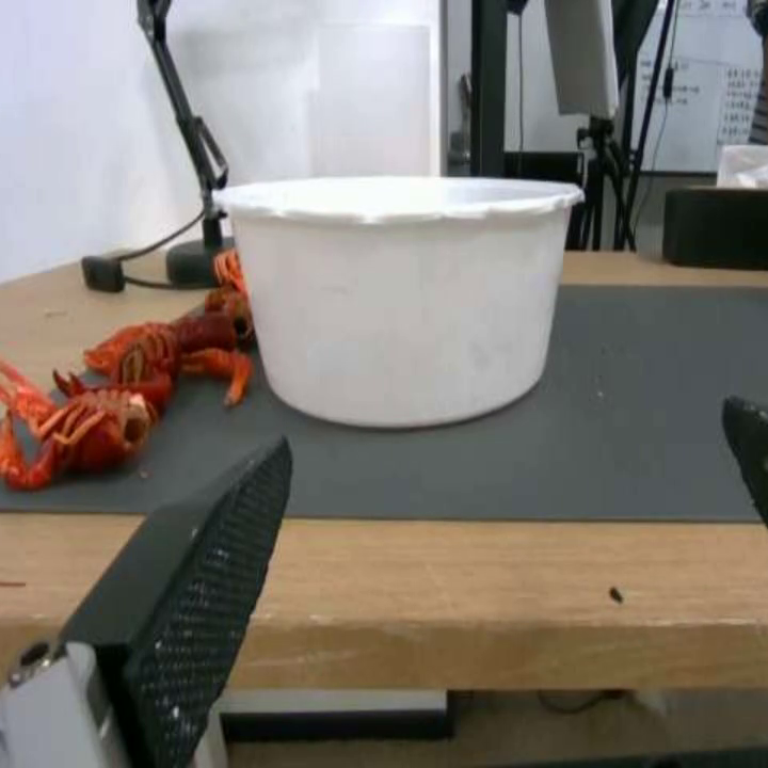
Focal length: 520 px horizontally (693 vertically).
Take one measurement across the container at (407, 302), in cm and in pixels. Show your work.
Real size: about 16.9 cm
Edges: (251, 302), (554, 302)
Size in the image = 554 - 251 = 303 px
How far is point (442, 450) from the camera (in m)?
0.262
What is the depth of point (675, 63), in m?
2.429
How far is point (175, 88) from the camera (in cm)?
63.9
